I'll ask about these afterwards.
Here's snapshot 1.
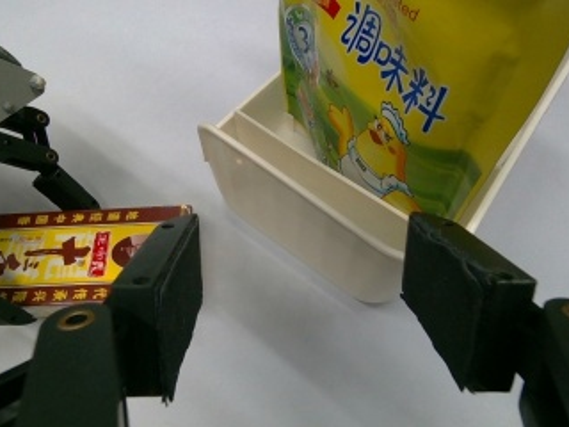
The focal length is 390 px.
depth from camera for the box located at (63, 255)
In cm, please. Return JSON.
{"estimate_cm": 21.3}

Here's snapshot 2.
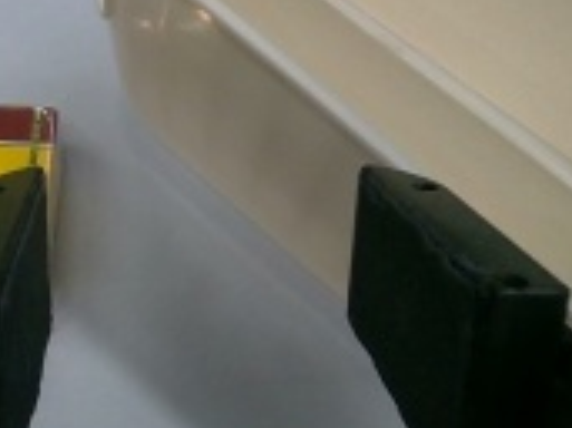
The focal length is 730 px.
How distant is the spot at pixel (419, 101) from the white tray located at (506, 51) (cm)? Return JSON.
{"estimate_cm": 5.7}

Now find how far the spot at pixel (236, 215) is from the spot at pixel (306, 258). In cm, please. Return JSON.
{"estimate_cm": 2.9}

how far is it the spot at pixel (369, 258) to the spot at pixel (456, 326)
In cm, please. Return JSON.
{"estimate_cm": 2.1}

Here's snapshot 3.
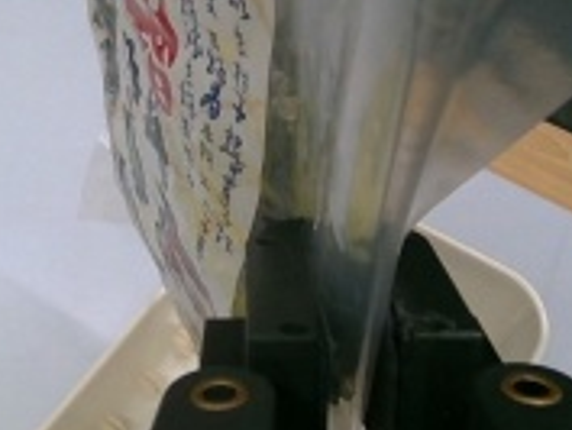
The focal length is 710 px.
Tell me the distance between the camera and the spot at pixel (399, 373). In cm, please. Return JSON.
{"estimate_cm": 7.7}

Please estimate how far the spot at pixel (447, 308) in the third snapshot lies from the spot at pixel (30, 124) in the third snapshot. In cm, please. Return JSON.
{"estimate_cm": 37.9}

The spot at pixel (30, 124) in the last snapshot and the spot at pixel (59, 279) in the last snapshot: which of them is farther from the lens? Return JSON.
{"estimate": "spot at pixel (30, 124) in the last snapshot"}

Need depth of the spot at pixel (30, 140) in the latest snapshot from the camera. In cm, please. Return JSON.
{"estimate_cm": 40.8}

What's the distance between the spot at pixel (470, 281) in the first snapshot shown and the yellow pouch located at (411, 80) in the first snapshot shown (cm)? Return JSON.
{"estimate_cm": 8.4}

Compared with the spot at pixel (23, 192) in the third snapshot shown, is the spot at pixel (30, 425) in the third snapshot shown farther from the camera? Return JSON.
{"estimate": false}

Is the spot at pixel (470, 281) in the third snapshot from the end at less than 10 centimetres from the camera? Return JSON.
{"estimate": true}

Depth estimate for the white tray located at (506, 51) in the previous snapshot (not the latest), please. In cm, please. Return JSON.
{"estimate_cm": 22.1}

